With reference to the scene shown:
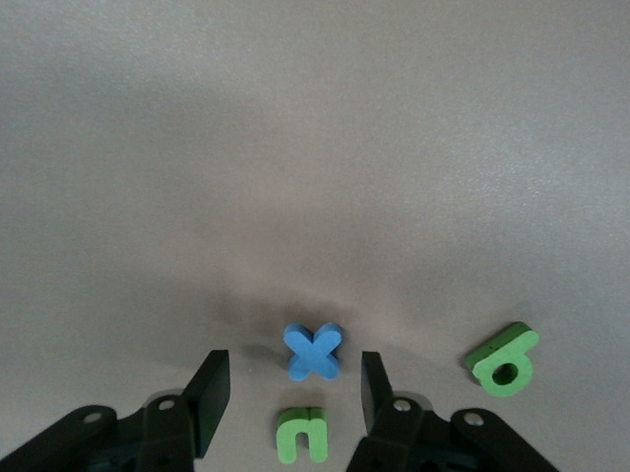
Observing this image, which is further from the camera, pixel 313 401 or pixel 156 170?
pixel 313 401

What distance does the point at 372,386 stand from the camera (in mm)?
130

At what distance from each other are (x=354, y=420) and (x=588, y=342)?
4.45 inches

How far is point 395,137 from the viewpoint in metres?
0.149

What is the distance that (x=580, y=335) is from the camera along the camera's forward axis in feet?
0.565

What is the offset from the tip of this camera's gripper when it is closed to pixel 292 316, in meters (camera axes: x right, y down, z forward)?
(-0.001, -0.029, 0.002)

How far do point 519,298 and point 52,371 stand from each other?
0.689ft

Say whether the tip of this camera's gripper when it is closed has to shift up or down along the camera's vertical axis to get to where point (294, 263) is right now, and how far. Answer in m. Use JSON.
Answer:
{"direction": "up", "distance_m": 0.053}

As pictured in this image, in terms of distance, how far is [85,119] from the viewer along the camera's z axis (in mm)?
145

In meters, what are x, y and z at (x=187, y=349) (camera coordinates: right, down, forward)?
(-0.058, 0.049, 0.169)

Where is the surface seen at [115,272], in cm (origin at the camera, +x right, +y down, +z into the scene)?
(-8.5, 1.4, 15.9)

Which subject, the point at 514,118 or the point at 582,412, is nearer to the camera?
the point at 514,118

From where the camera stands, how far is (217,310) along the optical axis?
0.165 metres

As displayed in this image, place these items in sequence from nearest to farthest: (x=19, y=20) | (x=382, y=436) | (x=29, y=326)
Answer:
(x=382, y=436), (x=19, y=20), (x=29, y=326)

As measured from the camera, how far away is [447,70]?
0.144 meters

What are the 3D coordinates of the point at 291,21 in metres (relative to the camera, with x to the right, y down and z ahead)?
(-0.010, -0.080, 0.139)

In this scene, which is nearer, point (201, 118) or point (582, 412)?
point (201, 118)

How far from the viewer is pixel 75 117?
14.4 centimetres

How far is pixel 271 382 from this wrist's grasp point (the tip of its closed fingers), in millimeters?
15

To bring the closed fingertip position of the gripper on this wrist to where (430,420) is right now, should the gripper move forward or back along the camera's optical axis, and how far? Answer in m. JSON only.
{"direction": "back", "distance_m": 0.050}

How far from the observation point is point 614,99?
0.148 metres

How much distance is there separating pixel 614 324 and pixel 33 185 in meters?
0.255

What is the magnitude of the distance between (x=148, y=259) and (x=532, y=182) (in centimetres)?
16.2

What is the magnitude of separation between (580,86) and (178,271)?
0.580ft

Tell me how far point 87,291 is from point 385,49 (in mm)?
156

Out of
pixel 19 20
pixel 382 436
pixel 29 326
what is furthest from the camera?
pixel 29 326

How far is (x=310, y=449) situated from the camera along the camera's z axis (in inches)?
6.84
